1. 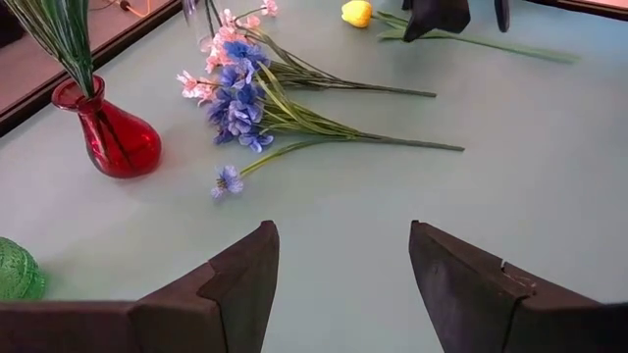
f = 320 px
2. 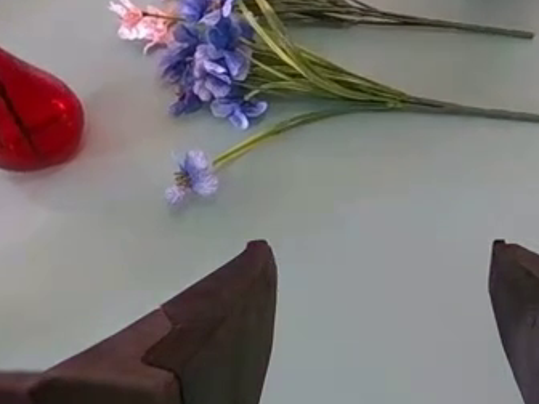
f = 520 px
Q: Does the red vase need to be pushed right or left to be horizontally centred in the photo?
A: right
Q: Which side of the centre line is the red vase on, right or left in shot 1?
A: left
